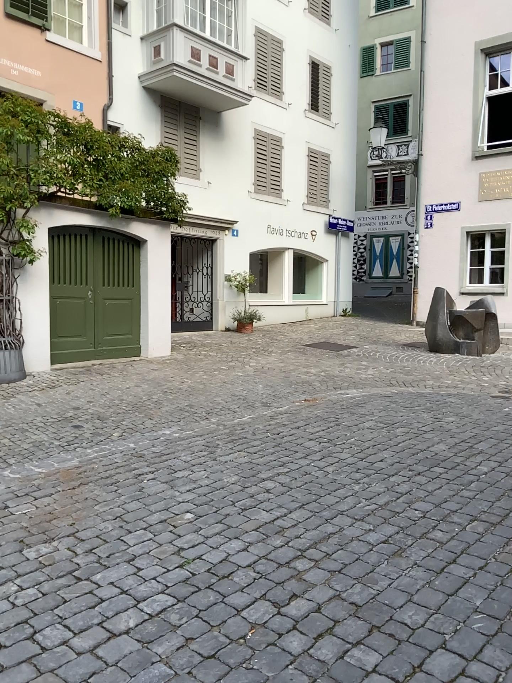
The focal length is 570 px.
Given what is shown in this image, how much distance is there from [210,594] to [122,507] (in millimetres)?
1157

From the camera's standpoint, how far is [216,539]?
10.1ft

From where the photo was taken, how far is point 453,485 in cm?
389

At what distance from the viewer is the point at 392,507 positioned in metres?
3.54

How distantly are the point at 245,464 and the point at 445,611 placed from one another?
2.12m

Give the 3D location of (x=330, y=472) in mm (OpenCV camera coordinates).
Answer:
(541, 976, 4172)

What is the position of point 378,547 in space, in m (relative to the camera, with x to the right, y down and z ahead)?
(0.64, 1.10, 3.01)

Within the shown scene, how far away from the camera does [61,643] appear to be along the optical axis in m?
2.22

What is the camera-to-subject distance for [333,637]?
2248mm

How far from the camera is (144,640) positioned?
2229 mm

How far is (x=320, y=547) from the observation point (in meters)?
3.01

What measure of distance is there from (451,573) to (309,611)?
781mm

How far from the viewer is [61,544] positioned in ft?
9.92

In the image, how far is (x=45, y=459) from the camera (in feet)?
14.6

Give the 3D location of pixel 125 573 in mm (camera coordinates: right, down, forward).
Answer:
(-632, 1123, 2723)
